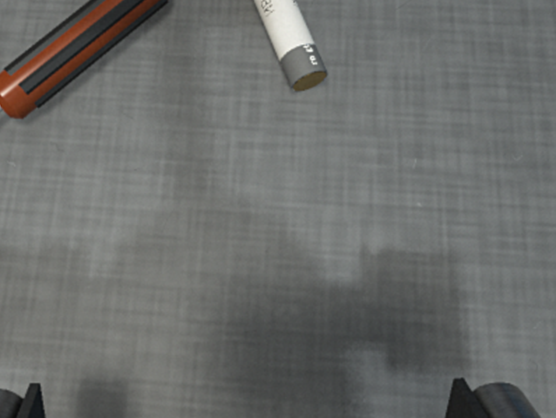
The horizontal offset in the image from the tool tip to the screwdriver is 2.6in to the left.
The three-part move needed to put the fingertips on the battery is 0.9in to the right, 2.6in up and 4.7in forward.
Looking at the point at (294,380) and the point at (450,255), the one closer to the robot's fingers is the point at (294,380).
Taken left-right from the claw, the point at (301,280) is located 1.0in to the right.
